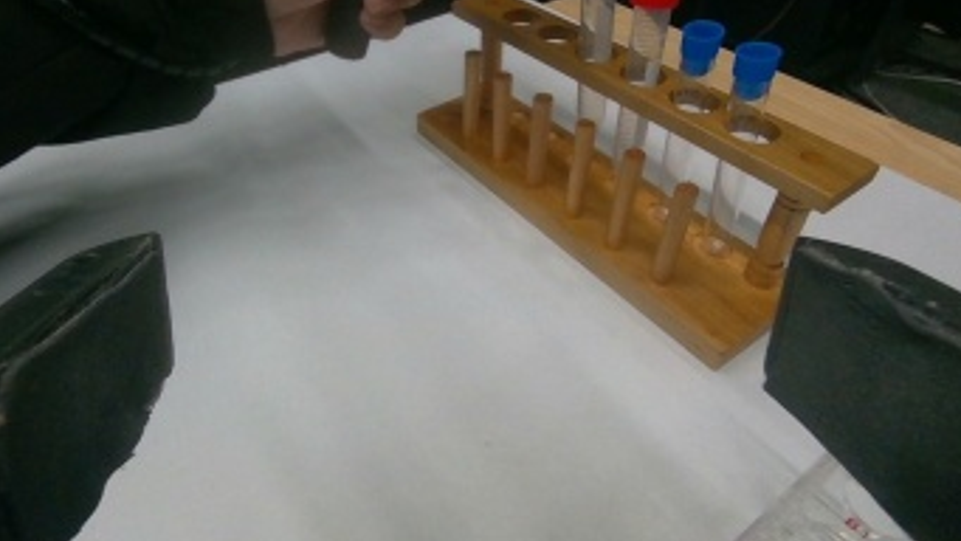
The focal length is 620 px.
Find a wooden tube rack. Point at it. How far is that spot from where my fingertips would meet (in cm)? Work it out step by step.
Where the fingertips would meet: at (453, 257), depth ≈ 11.2 cm
Wooden tube rack: at (705, 294), depth ≈ 28.8 cm
Forward = object depth − fingertip depth = 28.8 − 11.2 = 17.6 cm
Right of the fingertips ≈ 13.3 cm
Down from the fingertips ≈ 2.8 cm
Distance = √(forward² + right² + down²) = √(17.6² + 13.3² + 2.8²) = 22.2 cm
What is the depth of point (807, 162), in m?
0.25
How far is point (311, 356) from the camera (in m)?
0.29
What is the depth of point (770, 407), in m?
0.26
